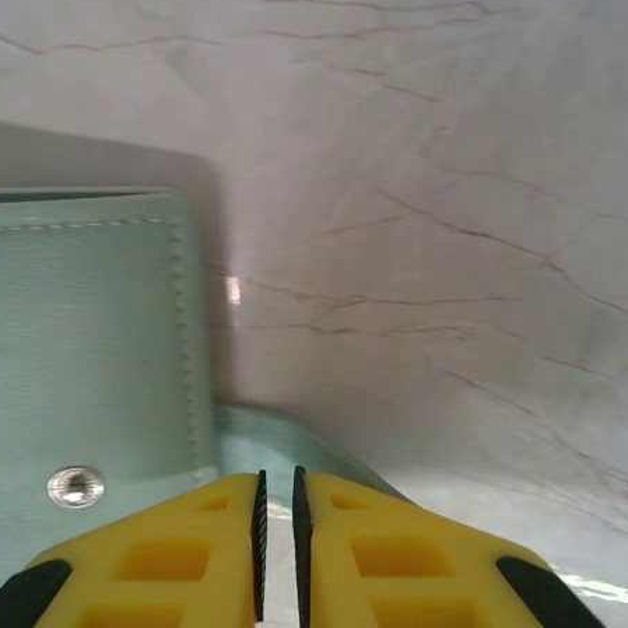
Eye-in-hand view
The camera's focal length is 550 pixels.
**Question:** Find the distance between the small metal snap stud and the camera.
[A] 10.0 cm
[B] 4.8 cm
[C] 21.1 cm
**Answer:** A

**Question:** Give your best guess for how wide the small metal snap stud is.
**Answer:** 1.0 cm

